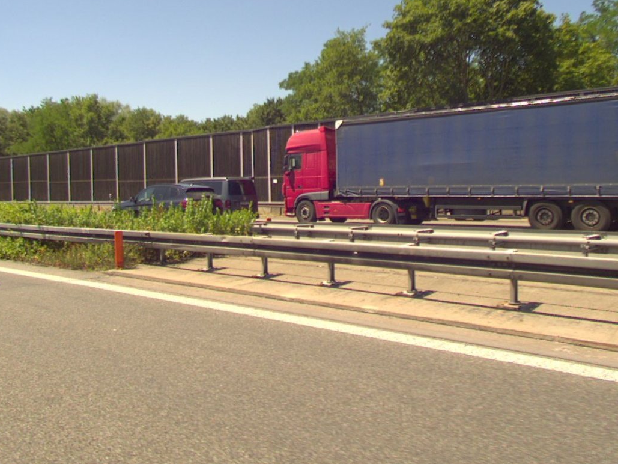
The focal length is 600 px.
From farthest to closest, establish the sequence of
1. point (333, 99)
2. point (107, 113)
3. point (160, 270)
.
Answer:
point (107, 113) > point (333, 99) > point (160, 270)

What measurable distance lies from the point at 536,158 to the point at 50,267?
1434 centimetres

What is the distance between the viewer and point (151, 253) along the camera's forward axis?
10.8 metres

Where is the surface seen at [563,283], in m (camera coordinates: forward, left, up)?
(6.34, -2.60, -0.50)

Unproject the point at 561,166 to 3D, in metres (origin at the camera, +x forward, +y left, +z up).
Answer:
(18.38, -7.62, 1.96)

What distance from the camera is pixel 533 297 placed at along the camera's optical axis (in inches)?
299

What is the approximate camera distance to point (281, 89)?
45035 mm

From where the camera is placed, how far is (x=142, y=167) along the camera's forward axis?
46.6 meters

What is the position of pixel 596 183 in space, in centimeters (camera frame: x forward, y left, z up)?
(1785, -839, 139)

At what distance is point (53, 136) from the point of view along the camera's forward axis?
7087cm

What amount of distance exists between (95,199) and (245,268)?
43962mm

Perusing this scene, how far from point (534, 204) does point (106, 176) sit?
129 ft

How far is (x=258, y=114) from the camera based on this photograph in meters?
75.0

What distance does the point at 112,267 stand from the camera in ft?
36.2

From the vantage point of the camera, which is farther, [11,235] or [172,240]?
[11,235]

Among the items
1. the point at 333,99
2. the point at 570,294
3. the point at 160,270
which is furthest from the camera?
the point at 333,99

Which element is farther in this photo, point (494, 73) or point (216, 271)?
point (494, 73)

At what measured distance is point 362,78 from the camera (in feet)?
119

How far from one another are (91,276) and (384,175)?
14958mm

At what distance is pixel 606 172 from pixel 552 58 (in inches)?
431

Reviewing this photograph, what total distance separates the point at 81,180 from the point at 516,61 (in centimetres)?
3777

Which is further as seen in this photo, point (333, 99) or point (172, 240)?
point (333, 99)

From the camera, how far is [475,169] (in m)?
20.1
